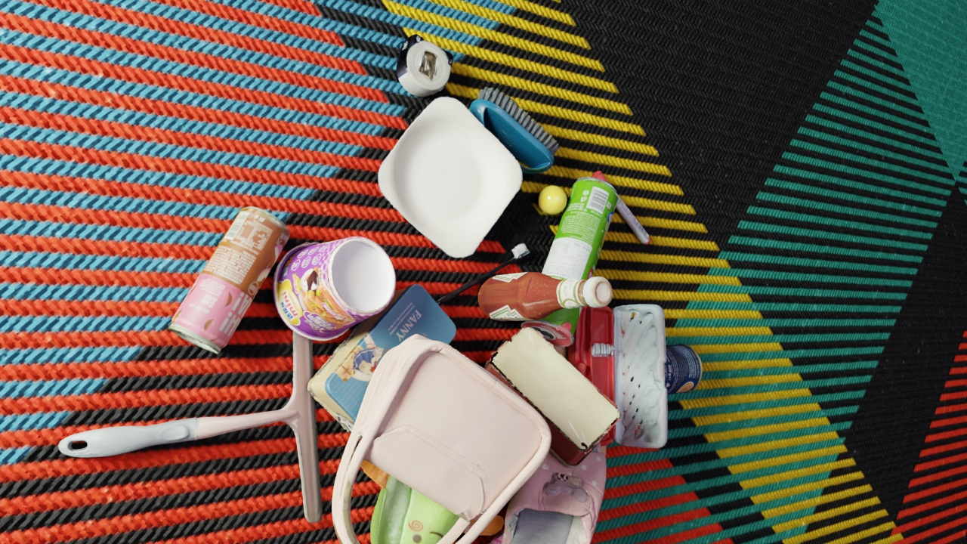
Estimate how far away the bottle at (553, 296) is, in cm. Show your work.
Edges: (478, 296), (612, 296)
Actual size across the line of sight ≈ 16.4 cm
Apparent size = 612 - 478 = 134 px
Focal length ≈ 690 px
Distance = focal length × actual size / apparent size = 690 × 16.4 / 134 = 84.4 cm
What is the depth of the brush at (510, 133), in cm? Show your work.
Edges: (478, 94), (550, 167)
Actual size across the line of sight ≈ 13.8 cm
Apparent size = √((550 - 478)² + (167 - 94)²) = 103 px
Distance = focal length × actual size / apparent size = 690 × 13.8 / 103 = 92.4 cm
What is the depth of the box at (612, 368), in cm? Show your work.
Edges: (623, 305), (624, 446)
Actual size across the line of sight ≈ 19.7 cm
Apparent size = √((624 - 623)² + (446 - 305)²) = 141 px
Distance = focal length × actual size / apparent size = 690 × 19.7 / 141 = 96.4 cm
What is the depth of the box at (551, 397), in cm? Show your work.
Edges: (498, 348), (597, 445)
Actual size across the line of sight ≈ 17.5 cm
Apparent size = √((597 - 498)² + (445 - 348)²) = 139 px
Distance = focal length × actual size / apparent size = 690 × 17.5 / 139 = 86.9 cm
